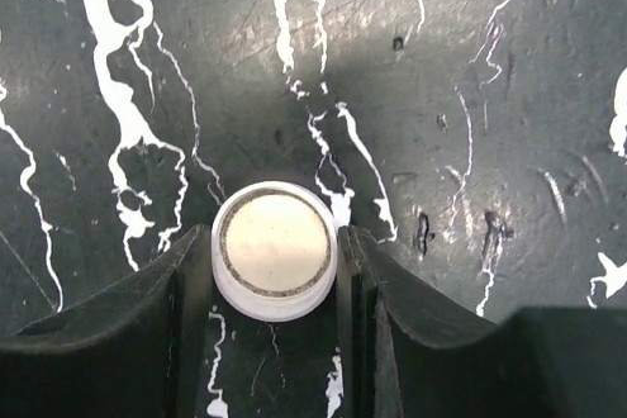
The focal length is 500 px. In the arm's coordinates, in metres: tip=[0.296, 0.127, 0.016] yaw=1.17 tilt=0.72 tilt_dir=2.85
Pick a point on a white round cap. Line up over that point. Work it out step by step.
White round cap: at (274, 237)
Going straight down, the gripper lands at: (277, 235)
Offset right in the image ≈ 0.001 m
Offset up in the image ≈ 0.003 m
Image right, in the arm's axes = (cos(yaw), sin(yaw)) = (cos(1.17), sin(1.17)) = (0.390, 0.921)
Image up, in the arm's axes = (-sin(yaw), cos(yaw)) = (-0.921, 0.390)
Move = offset right · image right + offset up · image up = 0.001 · (0.390, 0.921) + 0.003 · (-0.921, 0.390) = (-0.002, 0.002) m
Goal = tip + move = (0.296, 0.127) + (-0.002, 0.002) = (0.294, 0.129) m
Length of the move = √((-0.002)² + 0.002²) = 0.003 m
Already lined up (within 0.02 m)? 0.003 < 0.02, so yes
